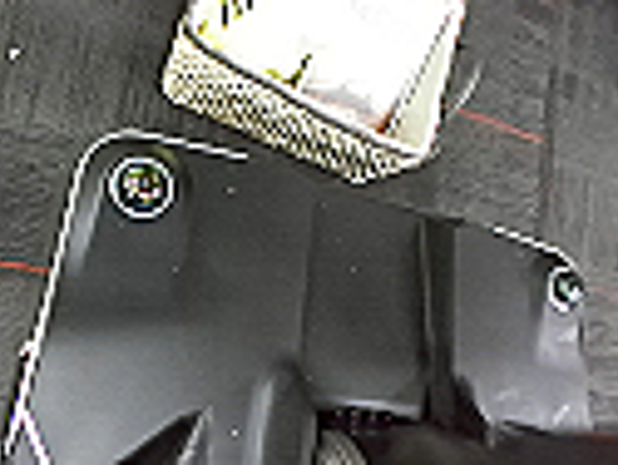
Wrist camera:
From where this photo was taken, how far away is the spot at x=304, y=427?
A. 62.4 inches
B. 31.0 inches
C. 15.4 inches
C
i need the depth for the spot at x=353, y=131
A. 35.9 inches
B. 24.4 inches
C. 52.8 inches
B
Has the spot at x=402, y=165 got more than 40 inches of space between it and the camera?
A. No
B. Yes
A
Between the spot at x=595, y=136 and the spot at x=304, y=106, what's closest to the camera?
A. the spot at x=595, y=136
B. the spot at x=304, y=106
B
